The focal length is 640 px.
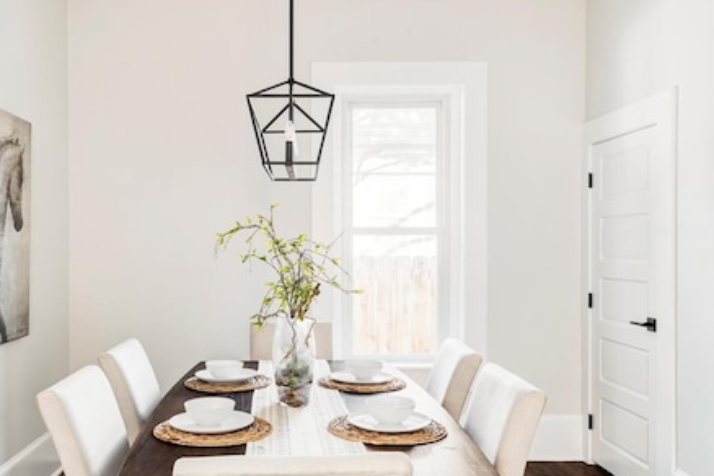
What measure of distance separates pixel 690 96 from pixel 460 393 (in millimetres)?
1708

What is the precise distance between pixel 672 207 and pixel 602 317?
0.91 metres

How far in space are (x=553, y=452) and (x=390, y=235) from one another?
163cm

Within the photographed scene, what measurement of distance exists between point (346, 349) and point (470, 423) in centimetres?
196

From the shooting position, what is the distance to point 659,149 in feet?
10.6

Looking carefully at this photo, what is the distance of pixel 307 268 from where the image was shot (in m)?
2.21

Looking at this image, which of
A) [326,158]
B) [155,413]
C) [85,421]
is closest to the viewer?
[85,421]

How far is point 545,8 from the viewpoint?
13.1 ft

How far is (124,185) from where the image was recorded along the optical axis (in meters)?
3.77

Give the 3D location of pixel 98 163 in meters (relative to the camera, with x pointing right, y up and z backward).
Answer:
(-1.57, 0.45, -3.76)

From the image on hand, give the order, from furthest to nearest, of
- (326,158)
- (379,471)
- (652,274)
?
(326,158), (652,274), (379,471)

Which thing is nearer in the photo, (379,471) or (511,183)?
(379,471)

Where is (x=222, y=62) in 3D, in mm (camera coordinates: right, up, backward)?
(-820, 1064, -3833)

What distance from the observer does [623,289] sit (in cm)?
356

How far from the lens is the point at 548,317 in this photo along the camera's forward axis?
13.1ft

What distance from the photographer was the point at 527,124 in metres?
3.98

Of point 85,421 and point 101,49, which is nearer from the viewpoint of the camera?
point 85,421

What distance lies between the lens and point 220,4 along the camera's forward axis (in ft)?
12.6

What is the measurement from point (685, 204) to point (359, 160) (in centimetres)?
182

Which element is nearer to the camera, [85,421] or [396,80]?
[85,421]

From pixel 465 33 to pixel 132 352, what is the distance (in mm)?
2747

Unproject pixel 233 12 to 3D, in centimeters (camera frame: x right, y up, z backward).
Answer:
(-75, 137, -384)

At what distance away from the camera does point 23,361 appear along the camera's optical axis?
304 cm
